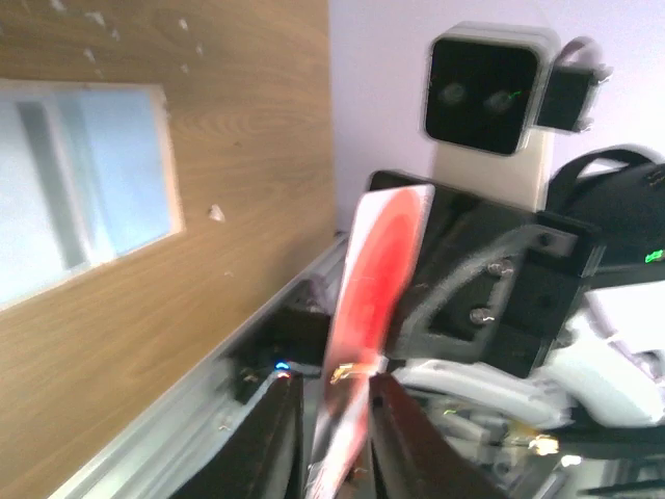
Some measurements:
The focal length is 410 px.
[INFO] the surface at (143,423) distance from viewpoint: 11.6 inches.
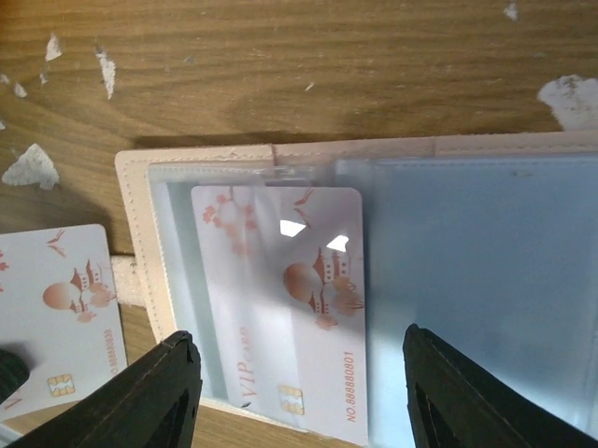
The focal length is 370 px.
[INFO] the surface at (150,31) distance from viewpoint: 4.4 inches.
